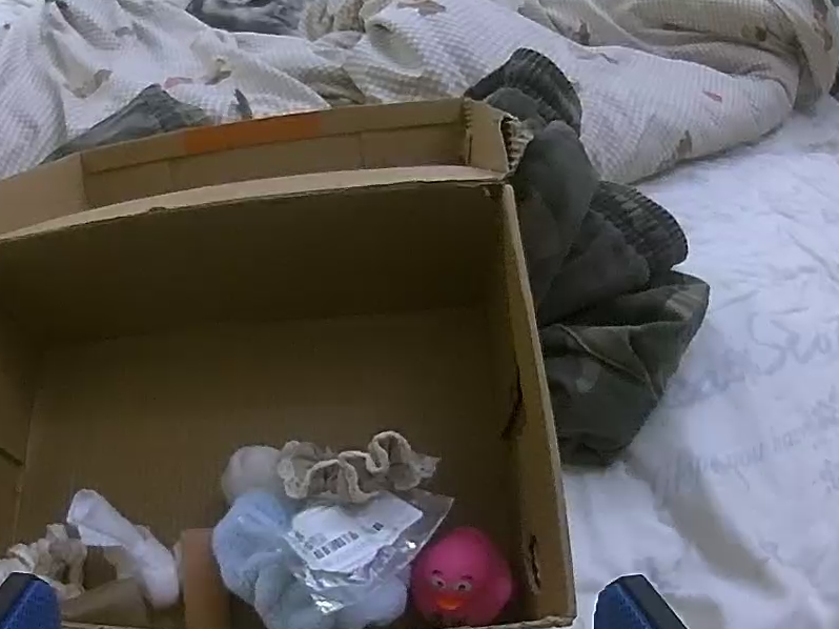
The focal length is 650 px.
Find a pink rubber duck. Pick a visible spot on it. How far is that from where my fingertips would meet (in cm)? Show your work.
Where the fingertips would meet: at (337, 576), depth: about 12.9 cm
Pink rubber duck: at (459, 574), depth: about 24.6 cm
Ahead = object depth - fingertip depth = 24.6 - 12.9 = 11.7 cm
Right of the fingertips: about 4.9 cm
Down from the fingertips: about 3.3 cm
Distance = sqrt(ahead^2 + right^2 + down^2) = sqrt(11.7^2 + 4.9^2 + 3.3^2) = 13.1 cm
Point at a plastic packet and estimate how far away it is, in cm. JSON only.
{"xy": [360, 538], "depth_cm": 24.6}
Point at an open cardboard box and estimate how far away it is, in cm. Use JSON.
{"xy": [233, 269], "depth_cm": 31.6}
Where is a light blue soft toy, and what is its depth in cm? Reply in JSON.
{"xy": [281, 564], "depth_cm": 25.5}
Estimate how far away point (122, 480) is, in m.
0.333
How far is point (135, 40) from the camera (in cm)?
74.5
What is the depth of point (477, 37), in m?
0.478
